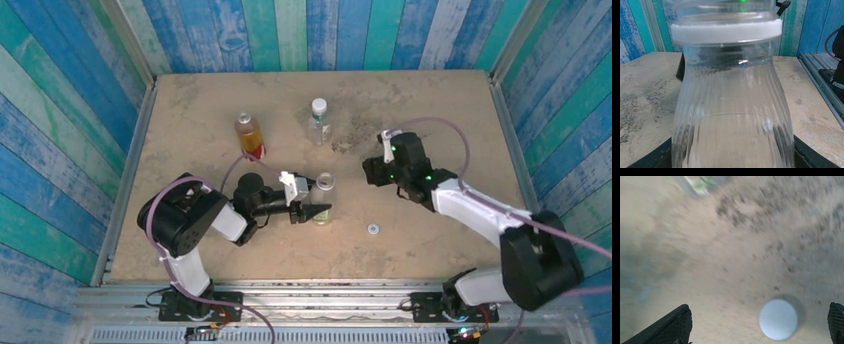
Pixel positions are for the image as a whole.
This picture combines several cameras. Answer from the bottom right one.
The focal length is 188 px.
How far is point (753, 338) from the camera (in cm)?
18.5
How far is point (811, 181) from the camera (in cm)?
24.0
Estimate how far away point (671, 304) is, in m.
0.209
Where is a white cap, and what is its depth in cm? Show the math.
Location: (778, 319)
Edges: (761, 308), (796, 330)
Size in pixels = sqrt((796 - 761)^2 + (330 - 308)^2) = 41 px
Physical size: about 3.8 cm
Depth = focal length * physical size / size in pixels = 188 * 3.8 / 41 = 17.4 cm
